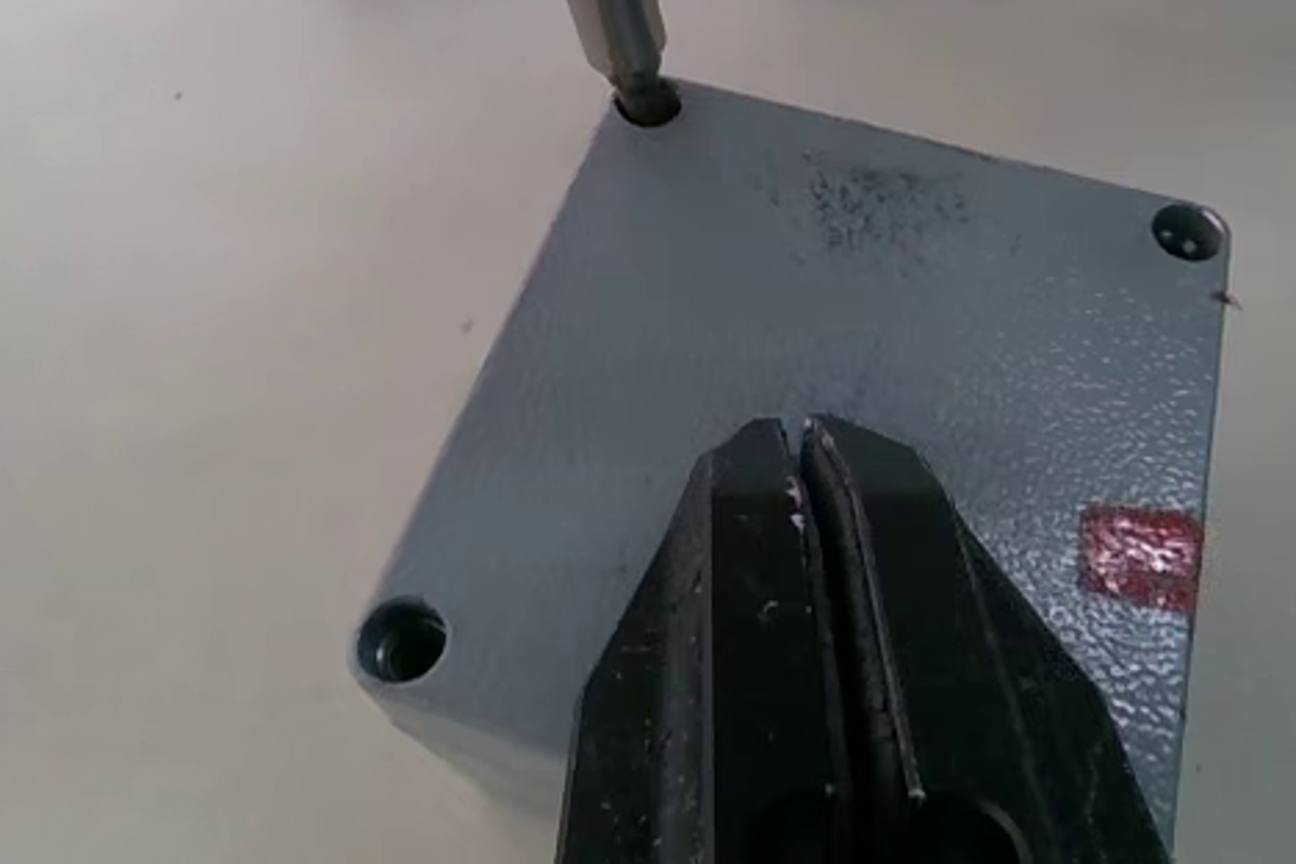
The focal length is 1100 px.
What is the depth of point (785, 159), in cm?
12.5
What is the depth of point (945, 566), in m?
0.07
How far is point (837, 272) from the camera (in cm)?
11.8
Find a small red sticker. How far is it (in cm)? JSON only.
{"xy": [1142, 552], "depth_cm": 10.1}
